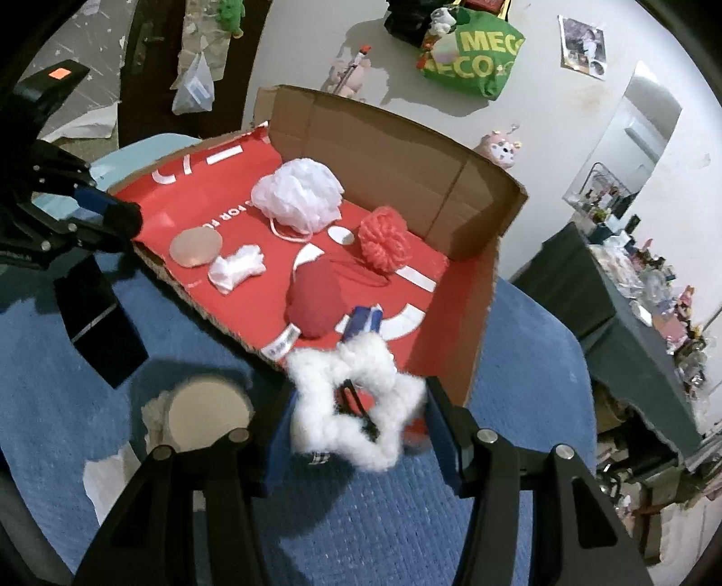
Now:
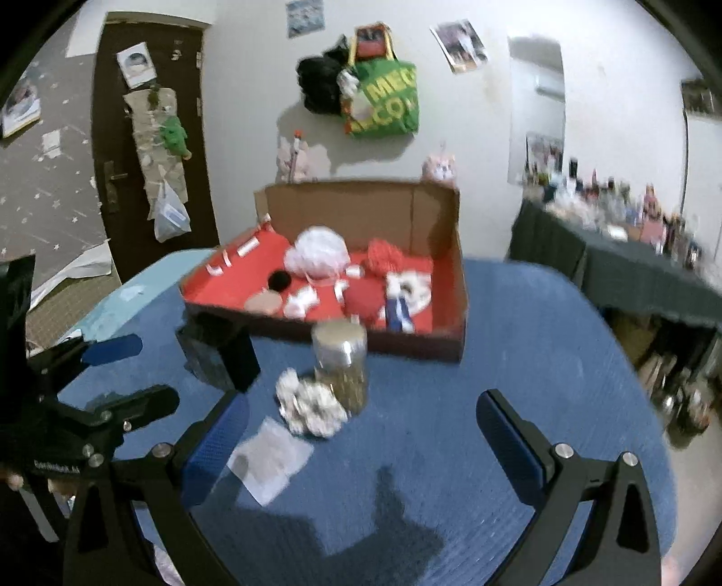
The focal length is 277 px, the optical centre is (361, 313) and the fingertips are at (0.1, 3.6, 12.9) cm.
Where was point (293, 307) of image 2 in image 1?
[218, 274]
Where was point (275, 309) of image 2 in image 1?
[202, 262]
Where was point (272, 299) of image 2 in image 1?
[209, 244]
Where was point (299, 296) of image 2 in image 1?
[237, 257]
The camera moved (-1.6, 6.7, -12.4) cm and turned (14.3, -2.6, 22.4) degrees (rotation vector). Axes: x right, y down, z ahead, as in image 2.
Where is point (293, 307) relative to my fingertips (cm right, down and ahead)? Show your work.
In image 1: (218, 274)
Lens distortion: large, but it mostly cancels out here
Without the rotation = (218, 274) rotated by (-14.3, 2.6, -22.4) degrees = (240, 397)
Shift in y = 397 - 307 = 90 px
Pixels from centre = 397 - 313 = 84 px
Depth = (focal length * move down - pixels from centre * move ahead) / shift = (277 * 6.7 - 84 * (-12.4)) / 90 = (1855.9 - (-1041.6)) / 90 = 2897.5 / 90 = 32.2 cm
Right of the camera ≈ -8.2 cm
Down from the camera ≈ -0.6 cm
Offset = (right, down, depth) - fingertips = (-8.2, -0.6, 32.2) - (0.1, 3.6, 12.9) = (-8.3, -4.2, 19.3) cm
Would closing now pinch that exact spot? no
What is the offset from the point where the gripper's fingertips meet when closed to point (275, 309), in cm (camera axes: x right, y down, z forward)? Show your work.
In image 1: (202, 262)
Lens distortion: large, but it mostly cancels out here
Without the rotation = (202, 262) rotated by (-14.3, 2.6, -22.4) degrees = (222, 392)
Shift in y = 392 - 309 = 83 px
Pixels from centre = 392 - 313 = 79 px
Depth = (focal length * move down - pixels from centre * move ahead) / shift = (277 * 6.7 - 79 * (-12.4)) / 83 = (1855.9 - (-979.6)) / 83 = 2835.5 / 83 = 34.2 cm
Right of the camera ≈ -11.1 cm
Down from the camera ≈ -0.5 cm
Offset = (right, down, depth) - fingertips = (-11.1, -0.5, 34.2) - (0.1, 3.6, 12.9) = (-11.2, -4.1, 21.3) cm
Would closing now pinch that exact spot? no
